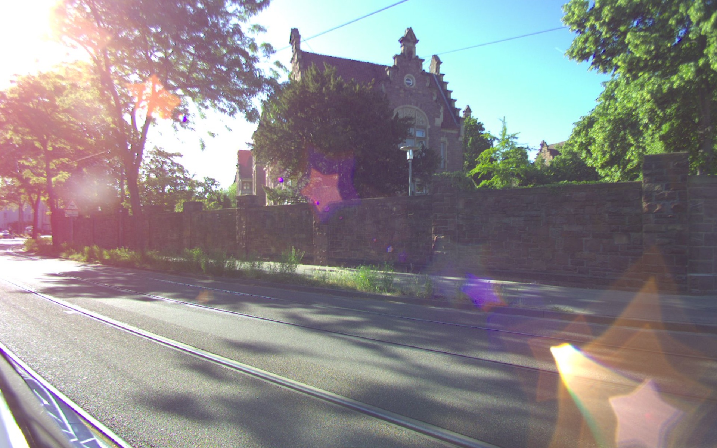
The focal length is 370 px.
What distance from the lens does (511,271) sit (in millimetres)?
9360

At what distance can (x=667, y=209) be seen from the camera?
24.5ft

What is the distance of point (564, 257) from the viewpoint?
8639 millimetres

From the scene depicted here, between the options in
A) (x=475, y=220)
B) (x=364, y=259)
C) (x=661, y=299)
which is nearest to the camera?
(x=661, y=299)

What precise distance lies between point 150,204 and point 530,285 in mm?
23102

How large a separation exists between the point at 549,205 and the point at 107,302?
404 inches

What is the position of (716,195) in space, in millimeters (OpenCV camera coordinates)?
(7031, -504, 7210)

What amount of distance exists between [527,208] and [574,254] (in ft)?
4.76

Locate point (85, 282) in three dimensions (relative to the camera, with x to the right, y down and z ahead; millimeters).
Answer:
(-8139, 1768, 11339)

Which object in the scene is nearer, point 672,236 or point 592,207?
point 672,236

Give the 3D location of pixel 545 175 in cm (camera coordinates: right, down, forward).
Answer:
(3838, -916, 7442)

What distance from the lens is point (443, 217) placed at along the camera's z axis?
10.4 m

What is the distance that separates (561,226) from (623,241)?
1.20m

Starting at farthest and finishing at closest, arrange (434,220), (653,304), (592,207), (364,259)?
1. (364,259)
2. (434,220)
3. (592,207)
4. (653,304)

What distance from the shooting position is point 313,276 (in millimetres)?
9942

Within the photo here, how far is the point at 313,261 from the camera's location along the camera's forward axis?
13583 mm

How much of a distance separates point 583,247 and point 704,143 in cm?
1041

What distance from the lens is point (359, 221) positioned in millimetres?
12376

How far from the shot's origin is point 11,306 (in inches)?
294

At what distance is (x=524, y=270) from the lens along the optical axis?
30.2ft

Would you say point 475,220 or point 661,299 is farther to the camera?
point 475,220

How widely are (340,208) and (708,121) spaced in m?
14.2

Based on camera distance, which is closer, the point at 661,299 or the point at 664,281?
the point at 661,299
